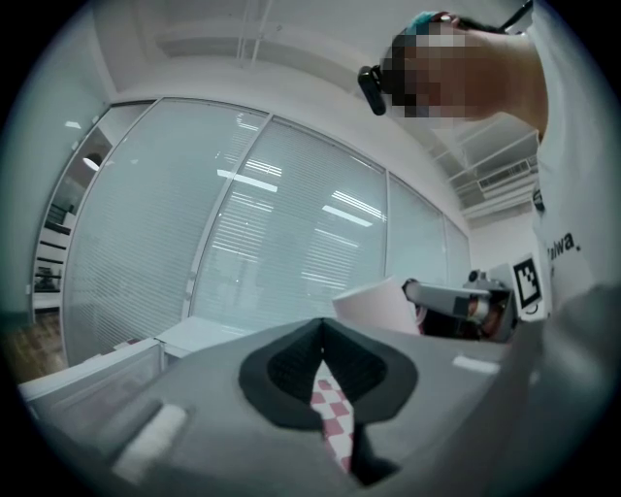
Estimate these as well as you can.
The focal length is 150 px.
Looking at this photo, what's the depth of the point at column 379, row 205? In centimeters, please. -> I'd say 111.4 centimeters.
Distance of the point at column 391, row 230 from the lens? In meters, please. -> The depth is 1.106 meters.
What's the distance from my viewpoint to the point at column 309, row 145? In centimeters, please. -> 98.4 centimeters.
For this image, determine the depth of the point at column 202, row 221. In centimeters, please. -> Around 62.1 centimeters.
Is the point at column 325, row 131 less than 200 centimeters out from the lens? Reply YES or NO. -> YES
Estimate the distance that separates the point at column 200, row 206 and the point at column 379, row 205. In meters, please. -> Around 1.234 meters, point to point.
